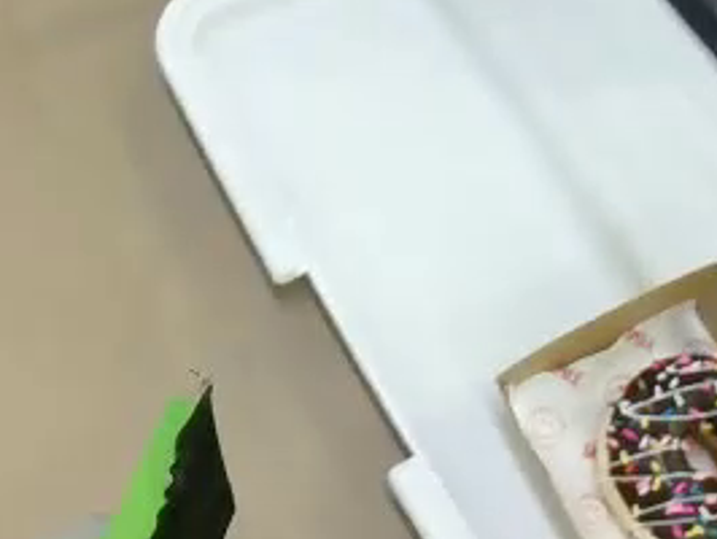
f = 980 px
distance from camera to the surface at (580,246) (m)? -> 0.480 metres
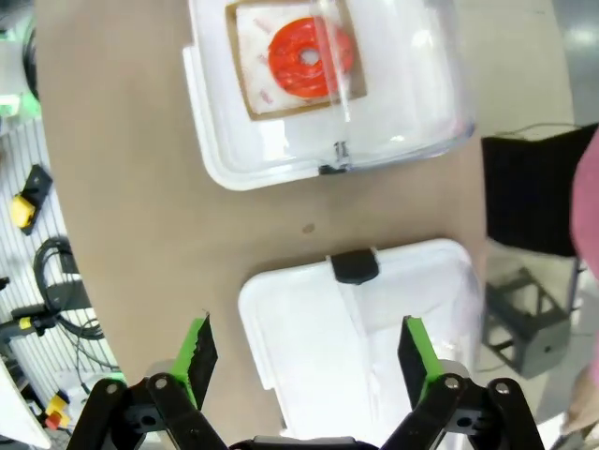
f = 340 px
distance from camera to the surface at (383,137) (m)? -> 0.375 metres
